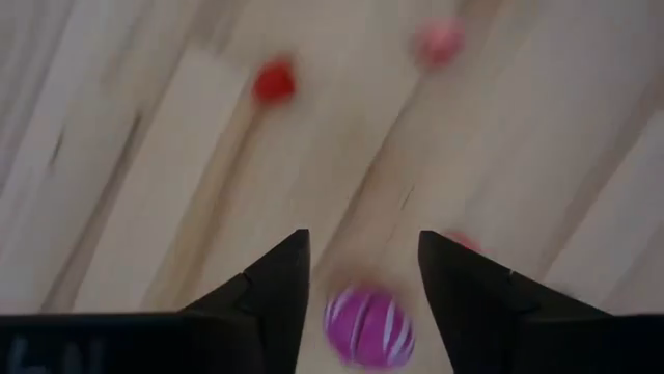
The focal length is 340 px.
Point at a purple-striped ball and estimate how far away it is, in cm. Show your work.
Pixel: (367, 322)
Endpoints: (325, 328), (411, 328)
Span in the image = 411 - 325 = 86 px
Physical span: about 5.0 cm
Distance = focal length * physical span / span in the image = 340 * 5.0 / 86 = 19.8 cm
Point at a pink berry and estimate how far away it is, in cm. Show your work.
Pixel: (439, 41)
Endpoints: (416, 43), (463, 43)
Span in the image = 463 - 416 = 47 px
Physical span: about 2.9 cm
Distance = focal length * physical span / span in the image = 340 * 2.9 / 47 = 21.0 cm
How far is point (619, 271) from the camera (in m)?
0.227
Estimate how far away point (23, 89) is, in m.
0.210
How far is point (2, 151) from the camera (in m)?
0.215
